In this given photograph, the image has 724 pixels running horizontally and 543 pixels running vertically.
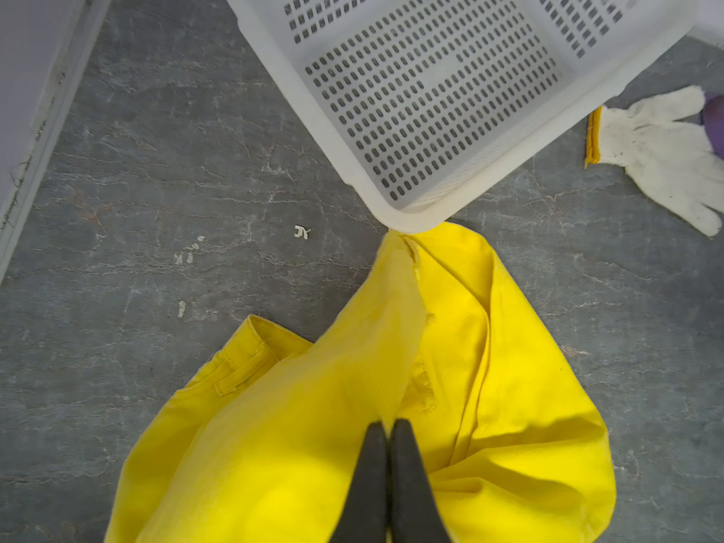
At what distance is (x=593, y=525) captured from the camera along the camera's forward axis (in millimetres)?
285

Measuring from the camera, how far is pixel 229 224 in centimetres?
32.2

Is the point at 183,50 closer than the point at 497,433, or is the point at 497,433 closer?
the point at 497,433

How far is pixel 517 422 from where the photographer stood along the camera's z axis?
0.31 metres

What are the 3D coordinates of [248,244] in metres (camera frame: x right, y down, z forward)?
(-0.115, -0.027, 0.321)

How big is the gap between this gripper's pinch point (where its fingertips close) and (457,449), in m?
0.26

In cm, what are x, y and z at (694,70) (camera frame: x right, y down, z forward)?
(41.6, -23.5, 35.1)

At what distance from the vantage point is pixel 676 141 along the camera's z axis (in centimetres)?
33.6

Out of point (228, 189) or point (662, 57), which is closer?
point (228, 189)

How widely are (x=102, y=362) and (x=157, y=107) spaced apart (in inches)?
9.70

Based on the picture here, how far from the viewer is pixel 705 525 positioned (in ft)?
1.03

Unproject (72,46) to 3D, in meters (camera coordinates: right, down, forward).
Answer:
(-0.316, -0.231, 0.350)

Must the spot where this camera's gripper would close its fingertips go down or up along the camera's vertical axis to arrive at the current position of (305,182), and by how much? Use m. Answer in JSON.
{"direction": "up", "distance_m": 0.138}

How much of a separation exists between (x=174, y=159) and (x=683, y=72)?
0.60 meters

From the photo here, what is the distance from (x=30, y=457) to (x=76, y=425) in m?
0.05

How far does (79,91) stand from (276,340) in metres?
0.32

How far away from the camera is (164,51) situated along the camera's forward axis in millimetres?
335

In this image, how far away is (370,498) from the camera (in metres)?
0.07

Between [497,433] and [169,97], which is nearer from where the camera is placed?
[497,433]

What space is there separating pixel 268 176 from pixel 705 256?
510mm

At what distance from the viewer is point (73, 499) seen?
30.0cm

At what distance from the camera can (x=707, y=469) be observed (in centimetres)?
31.8

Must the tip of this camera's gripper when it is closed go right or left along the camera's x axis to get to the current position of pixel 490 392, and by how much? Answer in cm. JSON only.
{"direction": "right", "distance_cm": 12.7}

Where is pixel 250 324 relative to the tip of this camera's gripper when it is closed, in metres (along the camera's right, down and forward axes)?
(-0.114, -0.001, 0.210)

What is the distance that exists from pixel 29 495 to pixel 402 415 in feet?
1.15
